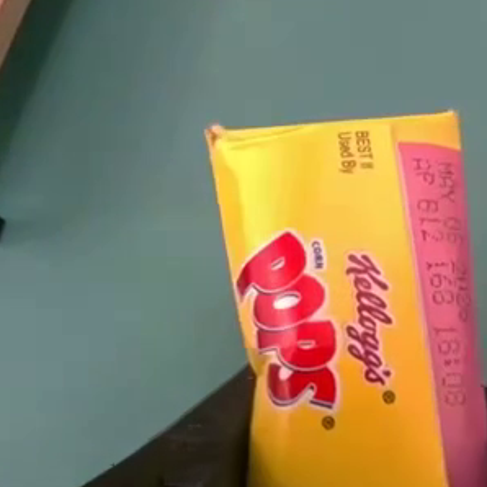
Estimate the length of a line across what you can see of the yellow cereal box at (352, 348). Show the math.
Actual size ≈ 3.4 cm
Edge pixels: (249, 357), (475, 339)
Size in the image = sqrt((475 - 249)^2 + (357 - 339)^2) = 227 px
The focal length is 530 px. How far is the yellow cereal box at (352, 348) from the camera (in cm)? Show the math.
Distance from the camera = focal length * actual size / size in the image = 530 * 3.4 / 227 = 7.9 cm
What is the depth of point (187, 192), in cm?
21.1
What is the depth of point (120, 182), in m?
0.211
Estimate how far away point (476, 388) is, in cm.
7.8
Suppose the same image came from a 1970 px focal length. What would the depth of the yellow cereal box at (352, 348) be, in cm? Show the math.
Distance from the camera = focal length * actual size / size in the image = 1970 * 3.4 / 227 = 29.5 cm
